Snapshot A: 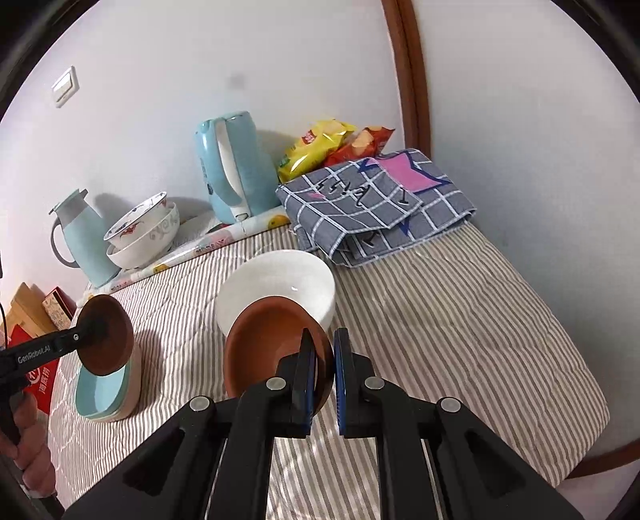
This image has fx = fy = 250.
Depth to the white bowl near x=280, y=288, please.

11.0 in

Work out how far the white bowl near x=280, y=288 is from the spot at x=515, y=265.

17.5 in

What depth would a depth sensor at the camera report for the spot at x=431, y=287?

10.7 in

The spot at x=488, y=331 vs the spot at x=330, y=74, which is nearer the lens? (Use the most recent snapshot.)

the spot at x=488, y=331

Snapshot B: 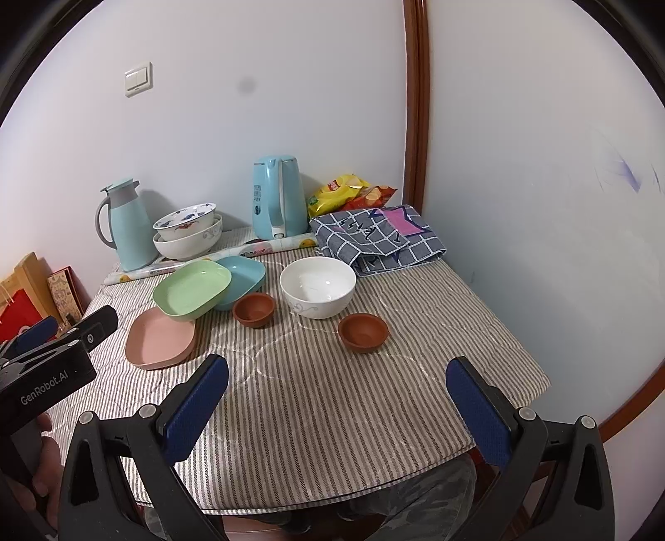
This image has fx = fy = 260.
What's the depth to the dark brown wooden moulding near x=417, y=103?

23.8 in

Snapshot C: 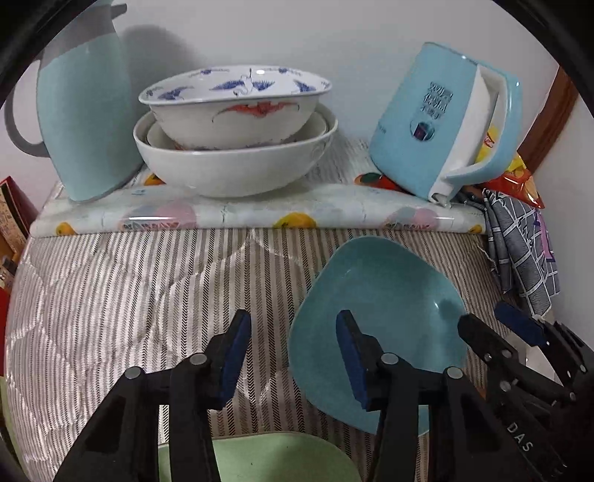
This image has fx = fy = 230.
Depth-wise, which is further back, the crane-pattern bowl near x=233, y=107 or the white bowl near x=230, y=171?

the white bowl

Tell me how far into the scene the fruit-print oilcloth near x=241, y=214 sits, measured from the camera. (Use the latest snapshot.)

7.2 in

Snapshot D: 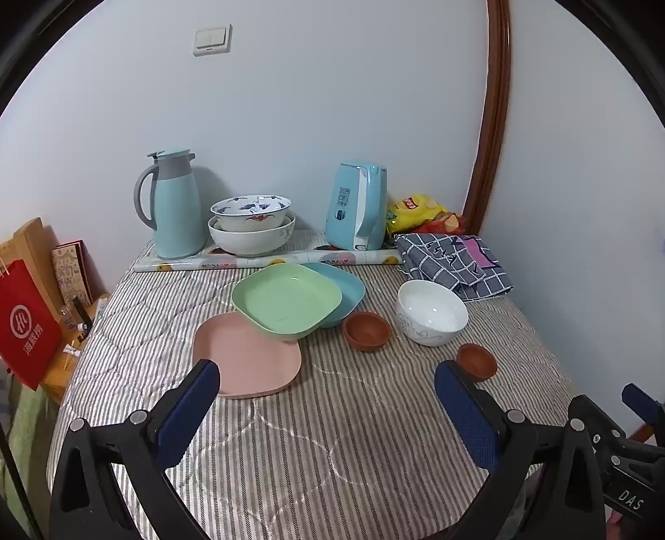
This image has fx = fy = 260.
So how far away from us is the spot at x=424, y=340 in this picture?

13.6 in

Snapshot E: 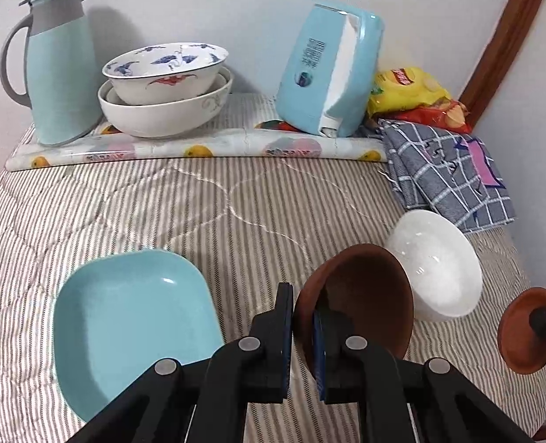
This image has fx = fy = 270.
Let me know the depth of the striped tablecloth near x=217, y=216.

11.3 in

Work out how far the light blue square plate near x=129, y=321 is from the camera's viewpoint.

7.8 in

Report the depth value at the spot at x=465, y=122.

14.5 in

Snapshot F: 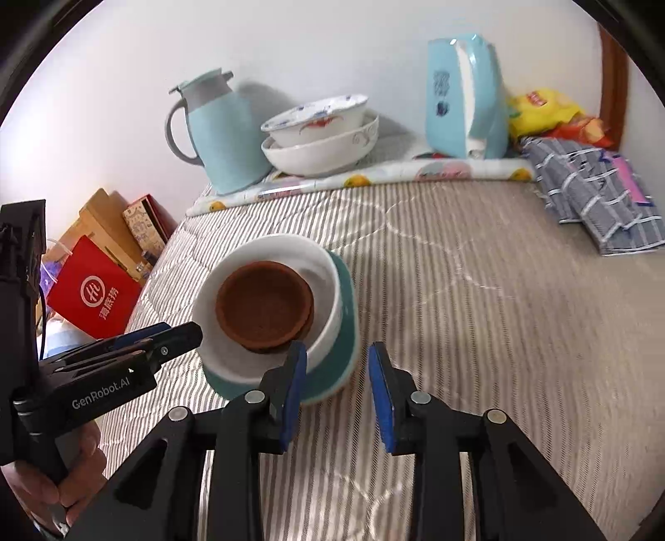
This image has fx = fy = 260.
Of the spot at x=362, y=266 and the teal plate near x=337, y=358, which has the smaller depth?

the teal plate near x=337, y=358

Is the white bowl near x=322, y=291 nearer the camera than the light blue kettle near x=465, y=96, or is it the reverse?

the white bowl

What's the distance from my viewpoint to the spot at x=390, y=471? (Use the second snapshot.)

8.8 in

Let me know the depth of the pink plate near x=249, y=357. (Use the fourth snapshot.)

12.6 in

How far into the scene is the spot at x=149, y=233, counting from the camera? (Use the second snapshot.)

21.6 in

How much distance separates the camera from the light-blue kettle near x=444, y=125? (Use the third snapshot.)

6.7 in

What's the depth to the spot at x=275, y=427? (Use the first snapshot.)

2.6 in

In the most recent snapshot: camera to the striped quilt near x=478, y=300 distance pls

8.3 in

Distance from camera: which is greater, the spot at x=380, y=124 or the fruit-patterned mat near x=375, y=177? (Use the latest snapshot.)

the spot at x=380, y=124

